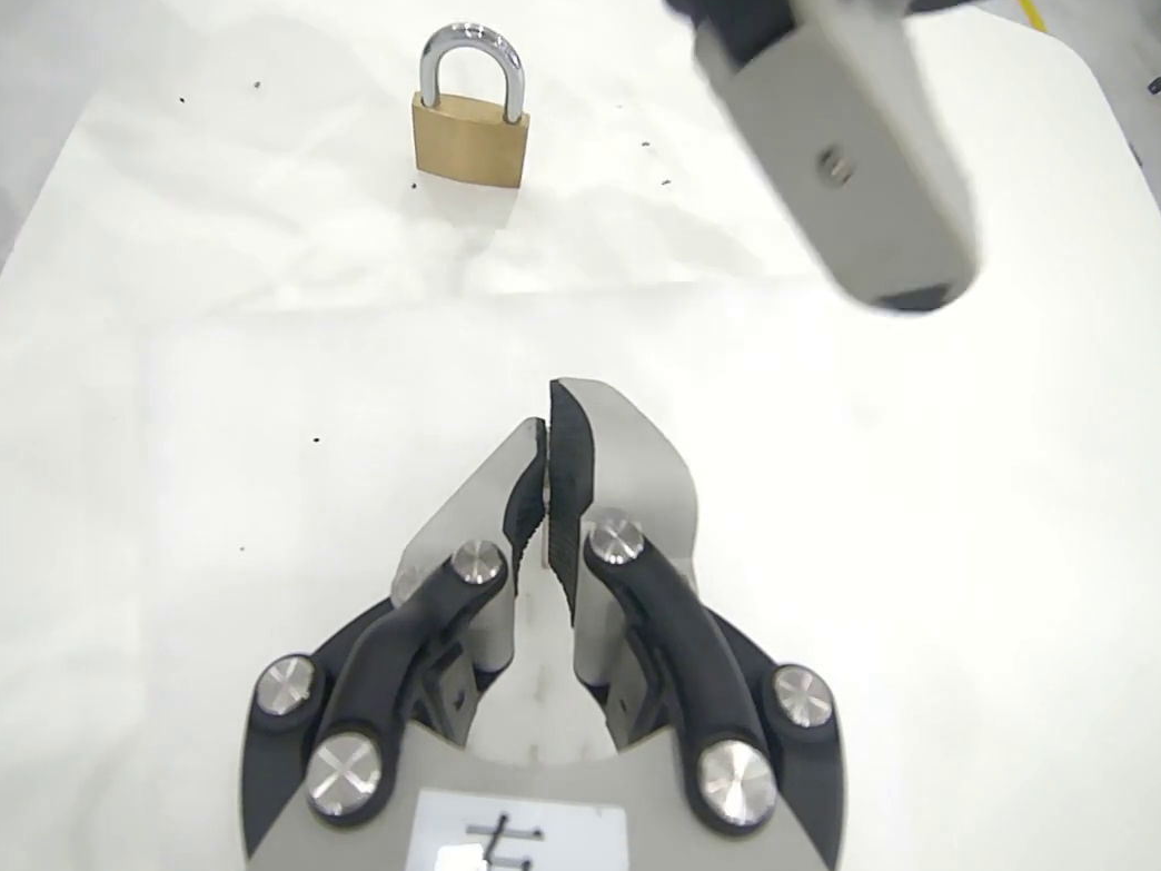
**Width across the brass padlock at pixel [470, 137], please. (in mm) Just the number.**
43

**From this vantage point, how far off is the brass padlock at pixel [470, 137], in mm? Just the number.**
209

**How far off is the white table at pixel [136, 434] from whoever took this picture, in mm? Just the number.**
170

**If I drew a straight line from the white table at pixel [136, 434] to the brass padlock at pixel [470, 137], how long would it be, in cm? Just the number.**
16.2

